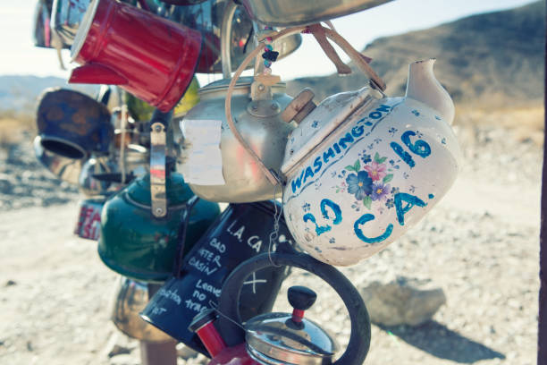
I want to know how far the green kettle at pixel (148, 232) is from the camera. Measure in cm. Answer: 108.2
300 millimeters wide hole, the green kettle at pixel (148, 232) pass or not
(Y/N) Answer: Y.
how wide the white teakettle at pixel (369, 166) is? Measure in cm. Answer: 21.6
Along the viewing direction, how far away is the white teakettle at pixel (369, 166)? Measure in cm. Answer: 74.6
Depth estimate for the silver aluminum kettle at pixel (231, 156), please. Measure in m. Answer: 0.866
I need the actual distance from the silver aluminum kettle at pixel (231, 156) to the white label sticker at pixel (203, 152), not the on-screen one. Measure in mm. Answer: 36
